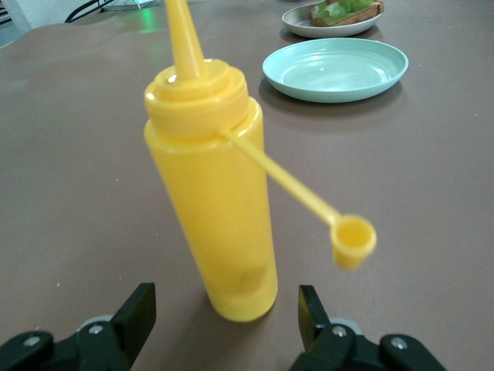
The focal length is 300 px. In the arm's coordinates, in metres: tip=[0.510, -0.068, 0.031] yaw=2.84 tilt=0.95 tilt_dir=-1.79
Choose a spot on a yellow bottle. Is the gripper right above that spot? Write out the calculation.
Yellow bottle: at (197, 100)
Spot straight below the gripper: (229, 295)
Error right in the picture ≈ 0.008 m (as if seen from straight overhead; perspective puts the point's pixel left of the landing spot)
Error up in the picture ≈ 0.010 m
Picture right, in the arm's axes = (cos(yaw), sin(yaw)) = (cos(2.84), sin(2.84)) = (-0.955, 0.297)
Picture up, in the arm's axes = (-sin(yaw), cos(yaw)) = (-0.297, -0.955)
Move = error right × picture right + error up × picture up = 0.008 × (-0.955, 0.297) + 0.010 × (-0.297, -0.955) = (-0.011, -0.007) m
Goal = tip + move = (0.510, -0.068) + (-0.011, -0.007) = (0.499, -0.075) m
Distance to move = √((-0.011)² + (-0.007)²) = 0.013 m
Lined up (within 0.02 m)? 0.013 < 0.02, so yes
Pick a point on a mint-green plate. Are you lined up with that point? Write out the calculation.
Mint-green plate: at (323, 69)
Spot straight below the gripper: (229, 295)
Error right in the picture ≈ 0.127 m
Error up in the picture ≈ 0.370 m
Picture right, in the arm's axes = (cos(yaw), sin(yaw)) = (cos(2.84), sin(2.84)) = (-0.955, 0.297)
Picture up, in the arm's axes = (-sin(yaw), cos(yaw)) = (-0.297, -0.955)
Move = error right × picture right + error up × picture up = 0.127 × (-0.955, 0.297) + 0.370 × (-0.297, -0.955) = (-0.231, -0.316) m
Goal = tip + move = (0.510, -0.068) + (-0.231, -0.316) = (0.279, -0.384) m
Distance to move = √((-0.231)² + (-0.316)²) = 0.391 m
Lined up (within 0.02 m)? 0.391 ≥ 0.02, so no
